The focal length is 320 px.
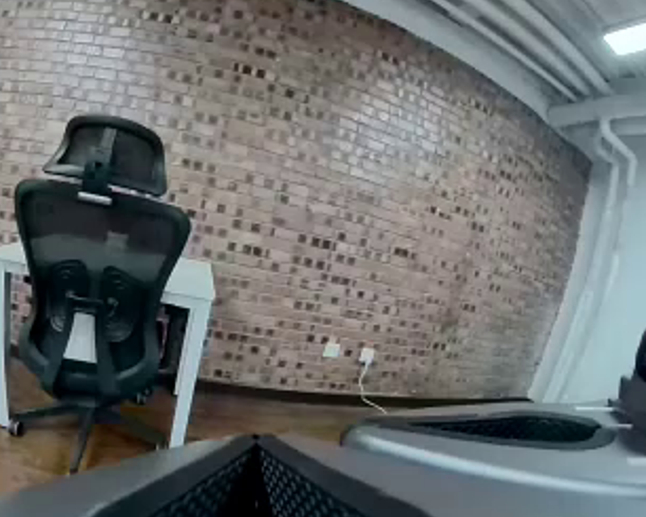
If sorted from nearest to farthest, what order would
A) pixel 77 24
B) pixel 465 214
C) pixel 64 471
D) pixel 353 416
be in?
pixel 64 471, pixel 77 24, pixel 353 416, pixel 465 214

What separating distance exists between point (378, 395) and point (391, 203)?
1.256m

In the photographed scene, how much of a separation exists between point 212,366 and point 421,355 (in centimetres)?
139.2

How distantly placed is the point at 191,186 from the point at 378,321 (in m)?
1.343

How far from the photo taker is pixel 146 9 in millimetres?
1235

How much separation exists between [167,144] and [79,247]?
829 mm

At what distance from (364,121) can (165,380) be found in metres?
1.826

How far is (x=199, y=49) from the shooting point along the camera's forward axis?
137.3 cm

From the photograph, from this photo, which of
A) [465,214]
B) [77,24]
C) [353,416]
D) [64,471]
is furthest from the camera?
[465,214]

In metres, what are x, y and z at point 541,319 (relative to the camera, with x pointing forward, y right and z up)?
(2.609, 1.941, -0.499)

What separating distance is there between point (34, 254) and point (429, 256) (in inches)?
79.28

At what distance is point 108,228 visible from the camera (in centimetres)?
75.7

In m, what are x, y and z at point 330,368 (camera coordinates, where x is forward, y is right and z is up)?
(1.897, 0.059, -0.671)

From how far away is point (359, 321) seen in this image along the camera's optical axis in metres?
1.917

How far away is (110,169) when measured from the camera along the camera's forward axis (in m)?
0.671

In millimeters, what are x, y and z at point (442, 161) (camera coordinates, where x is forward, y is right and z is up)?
(1963, 750, 603)

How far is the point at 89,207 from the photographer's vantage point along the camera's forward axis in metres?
0.709

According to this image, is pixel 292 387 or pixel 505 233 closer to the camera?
pixel 292 387

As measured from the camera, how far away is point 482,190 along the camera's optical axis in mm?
2117

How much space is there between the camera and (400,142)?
72.38 inches

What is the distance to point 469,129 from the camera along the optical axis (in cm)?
201.5

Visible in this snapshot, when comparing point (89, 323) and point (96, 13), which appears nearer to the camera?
point (89, 323)

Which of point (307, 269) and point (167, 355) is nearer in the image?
point (167, 355)
